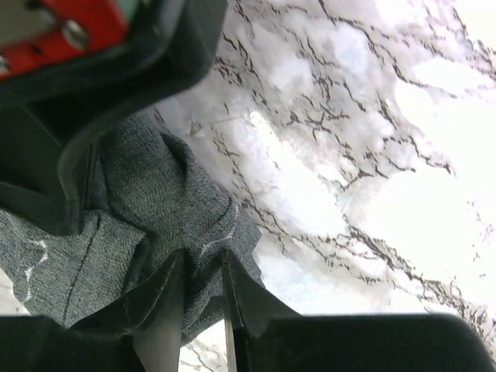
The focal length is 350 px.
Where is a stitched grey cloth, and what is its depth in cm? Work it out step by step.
Position in the image: (157, 205)
Edge pixels: (23, 303), (195, 160)
Apparent size = sqrt((195 - 23)**2 + (303 - 160)**2) = 224 px
Real size ~ 9.6 cm
Distance from the camera = focal length * real size / apparent size = 350 * 9.6 / 224 = 15.0 cm
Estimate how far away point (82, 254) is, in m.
0.141
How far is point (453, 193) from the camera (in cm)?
16.2
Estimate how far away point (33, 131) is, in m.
0.081
